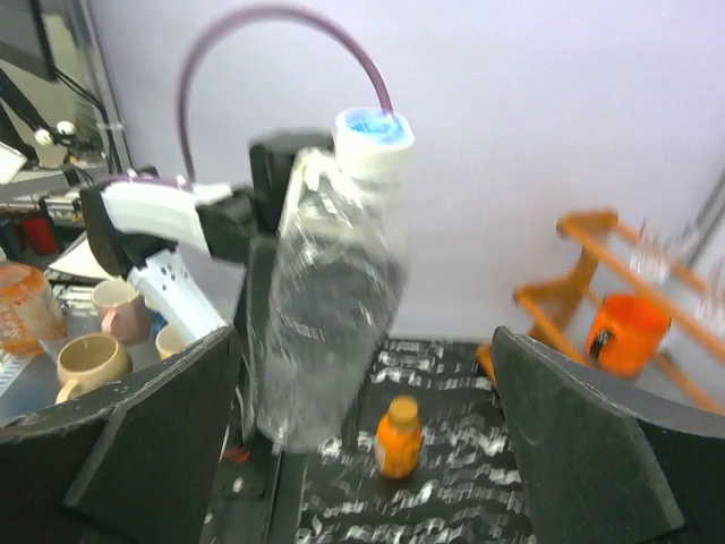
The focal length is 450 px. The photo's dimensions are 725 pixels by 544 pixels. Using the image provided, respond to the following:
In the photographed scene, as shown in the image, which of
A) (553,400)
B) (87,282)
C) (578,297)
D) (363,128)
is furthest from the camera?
(87,282)

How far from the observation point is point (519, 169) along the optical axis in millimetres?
749

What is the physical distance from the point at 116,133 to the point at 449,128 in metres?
0.533

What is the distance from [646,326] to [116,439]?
676 mm

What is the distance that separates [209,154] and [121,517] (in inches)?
29.48

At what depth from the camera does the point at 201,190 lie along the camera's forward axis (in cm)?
45.0

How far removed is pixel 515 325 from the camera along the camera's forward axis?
3.119ft

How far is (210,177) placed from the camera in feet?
2.529

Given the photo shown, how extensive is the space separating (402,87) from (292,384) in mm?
567

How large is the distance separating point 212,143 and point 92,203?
26.5 centimetres

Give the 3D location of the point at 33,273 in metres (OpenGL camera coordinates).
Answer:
(-0.565, 0.005, -0.743)

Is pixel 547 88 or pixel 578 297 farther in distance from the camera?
pixel 578 297

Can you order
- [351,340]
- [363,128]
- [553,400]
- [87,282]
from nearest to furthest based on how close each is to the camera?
[553,400] → [363,128] → [351,340] → [87,282]

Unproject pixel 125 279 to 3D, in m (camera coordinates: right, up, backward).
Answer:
(-0.312, -0.003, -0.568)

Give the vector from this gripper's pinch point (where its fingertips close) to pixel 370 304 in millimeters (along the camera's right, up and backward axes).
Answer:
(4, 6, -60)

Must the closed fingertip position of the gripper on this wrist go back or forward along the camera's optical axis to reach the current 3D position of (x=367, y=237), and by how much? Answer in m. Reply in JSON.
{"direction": "forward", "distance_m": 0.041}

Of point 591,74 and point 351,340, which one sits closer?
point 351,340

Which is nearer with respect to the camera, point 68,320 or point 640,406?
point 640,406

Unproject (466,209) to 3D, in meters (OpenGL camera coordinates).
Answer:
(0.177, 0.121, -0.794)

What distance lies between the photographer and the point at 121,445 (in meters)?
0.078

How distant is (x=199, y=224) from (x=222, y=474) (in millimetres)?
387

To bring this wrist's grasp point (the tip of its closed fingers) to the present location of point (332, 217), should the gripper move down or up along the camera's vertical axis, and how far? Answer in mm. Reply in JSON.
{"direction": "up", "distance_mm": 45}

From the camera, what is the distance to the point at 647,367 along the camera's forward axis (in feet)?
2.085

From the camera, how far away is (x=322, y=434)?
271 millimetres

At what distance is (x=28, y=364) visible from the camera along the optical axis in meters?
0.773

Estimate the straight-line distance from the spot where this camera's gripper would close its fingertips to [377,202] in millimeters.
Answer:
60

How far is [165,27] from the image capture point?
0.638 m
